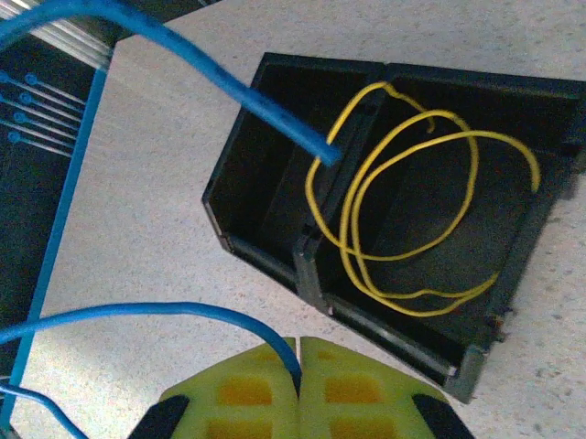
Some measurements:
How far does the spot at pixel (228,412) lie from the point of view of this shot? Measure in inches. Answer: roughly 2.4 inches
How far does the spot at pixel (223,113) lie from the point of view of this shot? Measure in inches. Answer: roughly 17.6 inches
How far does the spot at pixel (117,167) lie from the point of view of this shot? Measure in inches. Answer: roughly 22.5 inches
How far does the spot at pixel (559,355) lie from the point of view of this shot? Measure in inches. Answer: roughly 8.5 inches
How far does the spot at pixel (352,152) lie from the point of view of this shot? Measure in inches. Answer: roughly 9.3 inches
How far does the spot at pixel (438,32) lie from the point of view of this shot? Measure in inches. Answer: roughly 12.0 inches
